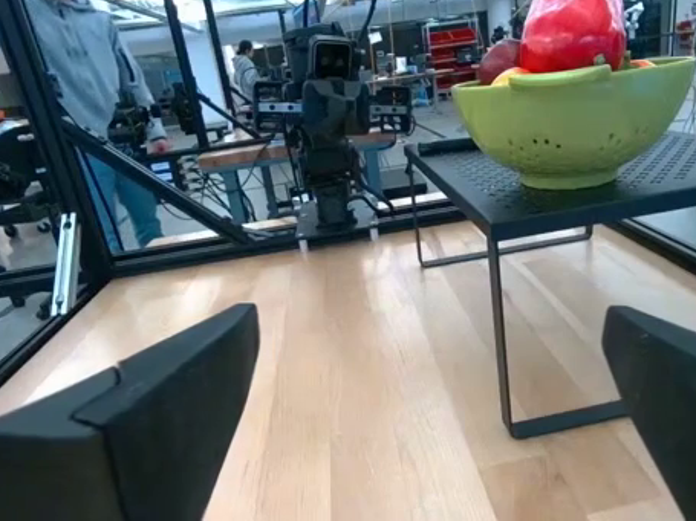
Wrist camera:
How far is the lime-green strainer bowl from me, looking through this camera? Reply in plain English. The depth is 27.3 cm.
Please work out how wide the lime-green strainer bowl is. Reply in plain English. Something like 11.6 cm.
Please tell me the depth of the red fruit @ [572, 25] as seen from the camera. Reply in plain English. It's about 26.9 cm away.
